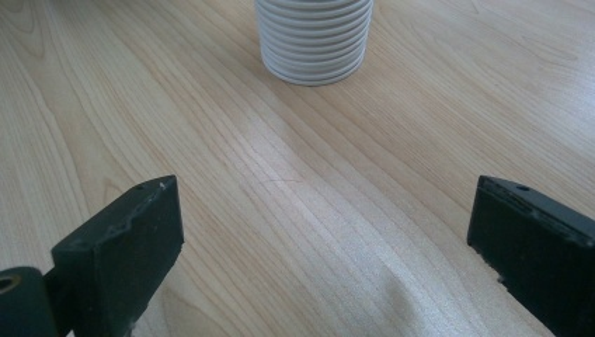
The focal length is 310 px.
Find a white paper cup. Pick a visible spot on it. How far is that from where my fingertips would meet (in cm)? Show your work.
Where the fingertips would meet: at (320, 191), depth ≈ 11.2 cm
White paper cup: at (313, 31), depth ≈ 16.7 cm
Ahead = object depth - fingertip depth = 16.7 - 11.2 = 5.5 cm
Right of the fingertips ≈ 0.1 cm
Down from the fingertips ≈ -8.4 cm
Straight-line distance = √(ahead² + right² + down²) = √(5.5² + 0.1² + (-8.4)²) = 10.0 cm
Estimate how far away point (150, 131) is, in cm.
18.6
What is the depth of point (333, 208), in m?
0.154
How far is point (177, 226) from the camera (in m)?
0.086
